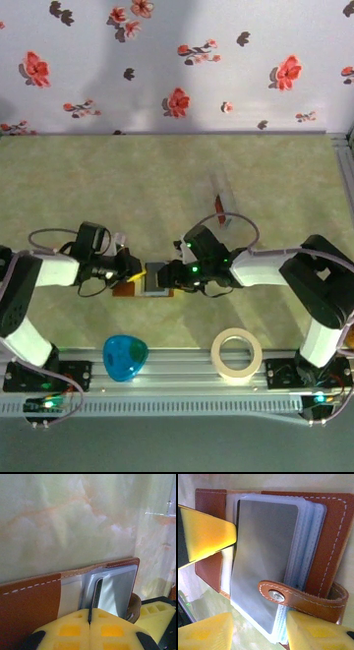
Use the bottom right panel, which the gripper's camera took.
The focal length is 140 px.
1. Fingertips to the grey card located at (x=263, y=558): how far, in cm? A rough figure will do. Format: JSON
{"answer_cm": 4}
